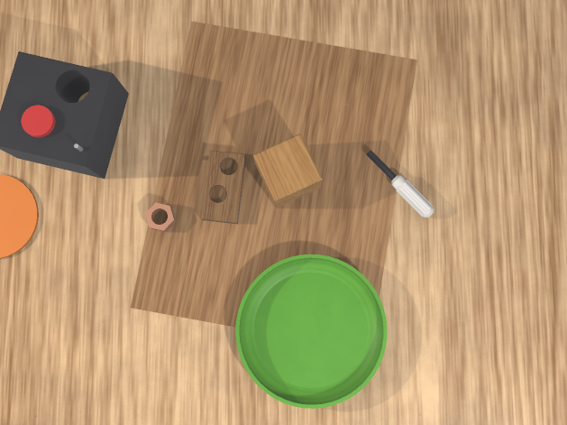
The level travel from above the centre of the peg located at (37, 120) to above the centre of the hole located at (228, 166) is 17.6 cm.
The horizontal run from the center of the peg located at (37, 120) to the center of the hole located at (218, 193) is 17.4 cm.
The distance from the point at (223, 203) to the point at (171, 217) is 5.3 cm.
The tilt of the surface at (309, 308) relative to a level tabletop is 0°.
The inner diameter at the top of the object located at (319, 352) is 13.9 cm.
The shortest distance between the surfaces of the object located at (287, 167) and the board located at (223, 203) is 1.1 cm.
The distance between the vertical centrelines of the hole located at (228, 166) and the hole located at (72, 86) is 15.9 cm.
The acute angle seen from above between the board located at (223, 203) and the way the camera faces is 11°.
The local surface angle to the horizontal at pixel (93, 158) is 89°.
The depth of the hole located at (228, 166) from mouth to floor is 0.9 cm.
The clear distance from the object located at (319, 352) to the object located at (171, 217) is 10.0 cm.
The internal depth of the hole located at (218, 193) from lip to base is 0.6 cm.
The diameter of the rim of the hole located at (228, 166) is 1.8 cm.
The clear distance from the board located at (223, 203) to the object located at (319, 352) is 5.5 cm.
